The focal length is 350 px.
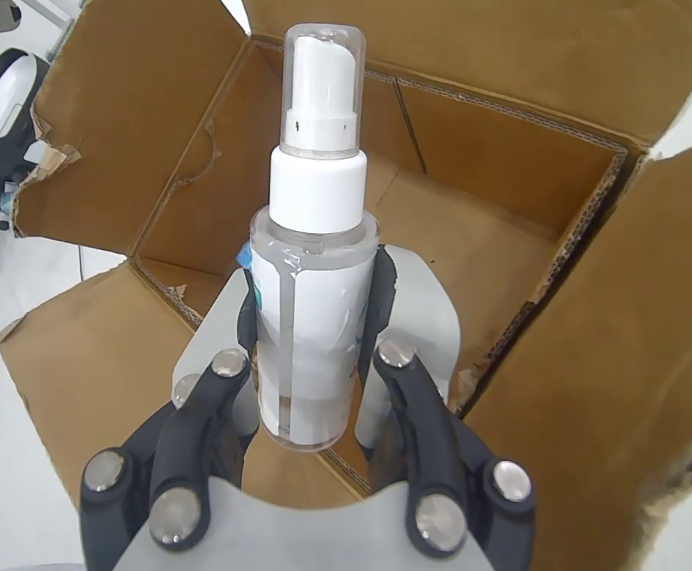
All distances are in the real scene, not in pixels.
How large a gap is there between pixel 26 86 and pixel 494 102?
225.9cm

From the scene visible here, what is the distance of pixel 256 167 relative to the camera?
1.210ft

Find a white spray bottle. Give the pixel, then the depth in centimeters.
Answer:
(314, 198), 9.4 centimeters

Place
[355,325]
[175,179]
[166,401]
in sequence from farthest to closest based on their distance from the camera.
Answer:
[175,179] → [166,401] → [355,325]

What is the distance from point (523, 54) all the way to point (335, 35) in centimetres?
15.0

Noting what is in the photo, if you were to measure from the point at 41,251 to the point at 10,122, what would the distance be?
0.654 m

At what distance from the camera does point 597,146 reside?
192 millimetres

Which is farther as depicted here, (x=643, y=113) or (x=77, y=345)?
(x=77, y=345)

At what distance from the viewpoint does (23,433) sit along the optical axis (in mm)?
1505

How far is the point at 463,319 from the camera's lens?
346 millimetres

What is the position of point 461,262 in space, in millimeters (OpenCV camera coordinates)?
(109, -21, 355)

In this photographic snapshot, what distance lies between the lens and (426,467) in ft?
0.219

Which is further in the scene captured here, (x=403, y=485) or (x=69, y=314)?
(x=69, y=314)

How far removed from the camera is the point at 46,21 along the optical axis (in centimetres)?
196.9

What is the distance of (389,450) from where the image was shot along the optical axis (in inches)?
3.14

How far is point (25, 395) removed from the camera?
0.213 m

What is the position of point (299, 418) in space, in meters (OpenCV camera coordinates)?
(-0.018, 0.048, 0.124)

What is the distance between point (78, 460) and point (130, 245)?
18.2cm
